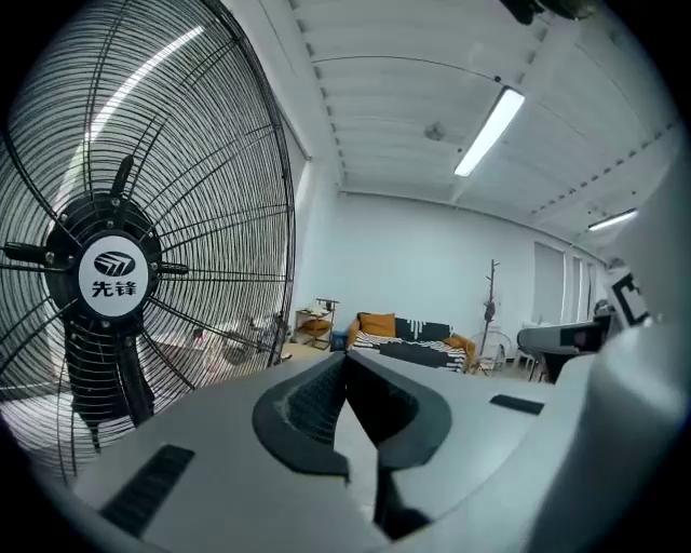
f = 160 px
**Question:** I want to know how far the spot at pixel (432,212) is from the camera. Tell me briefly.
**Answer:** 257 centimetres, roughly.

**Question:** I want to know how far the spot at pixel (346,172) is from the camera. Tell me briefly.
**Answer:** 252 centimetres, roughly.

**Question:** I want to know how far the spot at pixel (385,259) is from the camera. Tell me briefly.
**Answer:** 260 centimetres, roughly.

**Question:** I want to know how far the spot at pixel (458,152) is from the camera. Tell me briefly.
**Answer:** 153 centimetres, roughly.

**Question:** I want to know how far the spot at pixel (460,215) is from the camera. Tell me briefly.
**Answer:** 248 centimetres, roughly.

